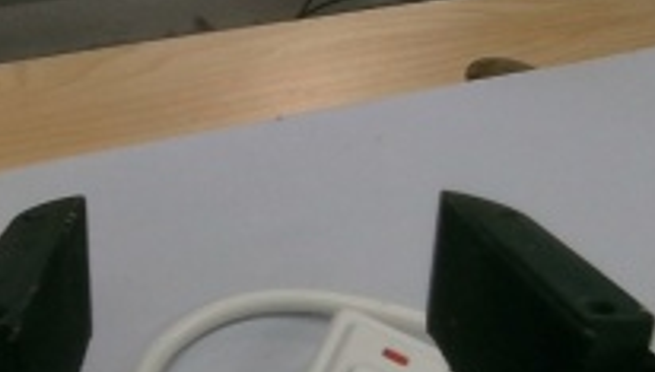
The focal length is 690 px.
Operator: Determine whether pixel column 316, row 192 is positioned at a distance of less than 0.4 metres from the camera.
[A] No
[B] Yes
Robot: [B]
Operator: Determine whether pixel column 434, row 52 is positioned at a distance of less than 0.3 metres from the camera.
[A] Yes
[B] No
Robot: [B]
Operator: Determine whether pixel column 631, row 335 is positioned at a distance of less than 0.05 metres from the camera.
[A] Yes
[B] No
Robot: [B]
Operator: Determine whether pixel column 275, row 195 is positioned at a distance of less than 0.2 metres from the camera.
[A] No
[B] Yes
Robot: [A]
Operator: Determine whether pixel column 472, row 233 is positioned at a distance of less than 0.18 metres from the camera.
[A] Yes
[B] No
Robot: [A]
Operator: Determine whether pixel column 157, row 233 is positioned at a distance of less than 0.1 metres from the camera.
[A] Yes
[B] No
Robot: [B]
